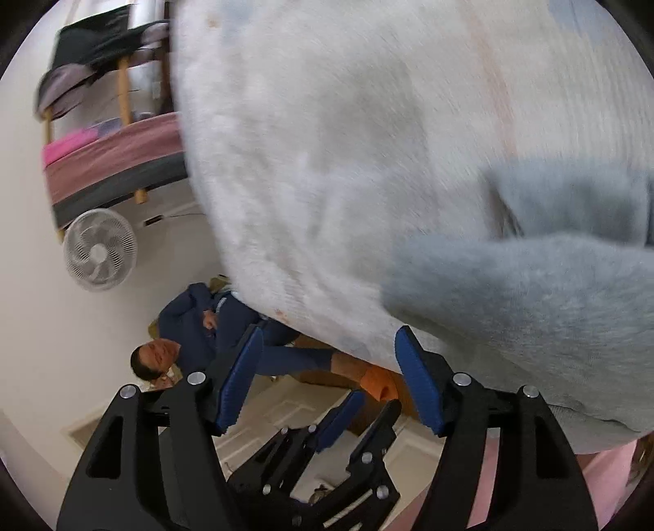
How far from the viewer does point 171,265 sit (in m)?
1.329

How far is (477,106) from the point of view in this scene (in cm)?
13.0

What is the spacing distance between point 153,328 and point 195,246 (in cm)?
57.2

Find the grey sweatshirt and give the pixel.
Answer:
(531, 306)

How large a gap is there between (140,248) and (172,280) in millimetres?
288

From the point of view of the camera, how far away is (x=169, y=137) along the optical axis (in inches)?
29.63

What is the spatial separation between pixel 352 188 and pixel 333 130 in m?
0.065

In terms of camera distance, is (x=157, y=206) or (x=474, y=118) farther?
(x=157, y=206)

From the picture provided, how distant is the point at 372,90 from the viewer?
0.180 metres

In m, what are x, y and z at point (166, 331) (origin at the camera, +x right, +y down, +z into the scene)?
(-0.811, 0.313, 1.065)

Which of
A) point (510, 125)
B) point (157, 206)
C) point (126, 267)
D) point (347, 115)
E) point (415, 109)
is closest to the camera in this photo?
point (510, 125)

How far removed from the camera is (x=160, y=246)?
1.257 m

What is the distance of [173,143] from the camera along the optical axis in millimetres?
774

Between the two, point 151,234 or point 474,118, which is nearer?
point 474,118

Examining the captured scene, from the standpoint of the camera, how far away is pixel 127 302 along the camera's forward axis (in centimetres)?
112.6

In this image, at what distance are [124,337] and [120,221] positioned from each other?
29.44 inches

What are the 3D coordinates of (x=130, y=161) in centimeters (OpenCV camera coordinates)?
(-77.0, -41.9, 69.6)

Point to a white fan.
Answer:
[99, 248]

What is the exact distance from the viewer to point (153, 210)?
118.0cm
